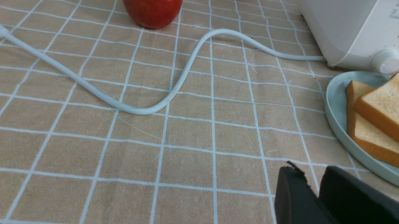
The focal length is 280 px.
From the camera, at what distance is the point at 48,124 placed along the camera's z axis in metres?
0.241

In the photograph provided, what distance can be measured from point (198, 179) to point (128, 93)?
11.8 centimetres

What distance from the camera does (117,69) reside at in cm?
31.1

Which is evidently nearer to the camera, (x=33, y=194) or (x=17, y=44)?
(x=33, y=194)

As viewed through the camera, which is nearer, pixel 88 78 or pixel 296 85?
pixel 88 78

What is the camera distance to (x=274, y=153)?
0.282 metres

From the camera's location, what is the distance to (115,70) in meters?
0.309

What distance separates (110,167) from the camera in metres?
0.227

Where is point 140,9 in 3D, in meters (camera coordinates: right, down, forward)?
(-0.075, -0.132, 0.350)

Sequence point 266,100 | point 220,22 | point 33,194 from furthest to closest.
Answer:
point 220,22 → point 266,100 → point 33,194

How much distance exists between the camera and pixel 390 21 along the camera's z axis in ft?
1.109

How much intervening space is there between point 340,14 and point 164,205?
13.85 inches

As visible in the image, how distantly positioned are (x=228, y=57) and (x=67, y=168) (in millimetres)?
252

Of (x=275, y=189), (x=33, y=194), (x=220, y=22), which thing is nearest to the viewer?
(x=33, y=194)

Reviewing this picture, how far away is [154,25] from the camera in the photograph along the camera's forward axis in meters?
0.378

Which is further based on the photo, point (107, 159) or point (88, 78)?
point (88, 78)

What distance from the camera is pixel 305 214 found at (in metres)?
0.084

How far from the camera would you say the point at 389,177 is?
28.1 cm

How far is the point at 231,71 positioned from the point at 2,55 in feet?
0.825

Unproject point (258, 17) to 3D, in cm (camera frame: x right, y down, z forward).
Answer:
(10.2, -17.4, 50.1)

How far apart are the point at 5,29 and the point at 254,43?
0.311 metres

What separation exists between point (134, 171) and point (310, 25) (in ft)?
1.288

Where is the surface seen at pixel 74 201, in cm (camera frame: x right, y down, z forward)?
(-9.0, 6.1, 20.1)
